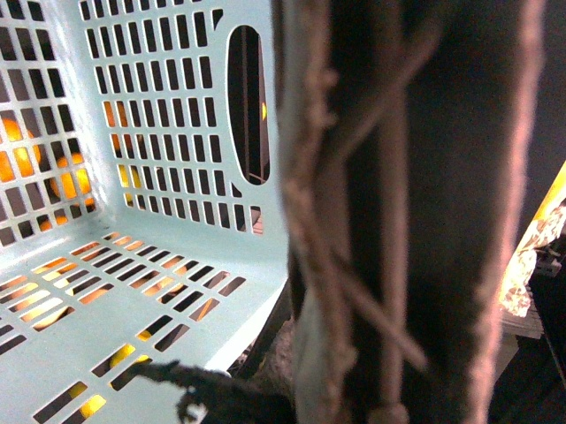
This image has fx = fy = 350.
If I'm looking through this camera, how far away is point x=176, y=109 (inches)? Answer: The camera is 10 inches from point x=176, y=109.
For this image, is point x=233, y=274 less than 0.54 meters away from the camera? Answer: Yes
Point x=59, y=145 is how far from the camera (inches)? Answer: That's 11 inches.
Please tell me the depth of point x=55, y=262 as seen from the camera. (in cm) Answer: Its depth is about 29 centimeters.
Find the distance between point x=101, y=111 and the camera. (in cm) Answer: Somewhere near 29 centimeters.
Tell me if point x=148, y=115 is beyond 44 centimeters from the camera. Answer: No
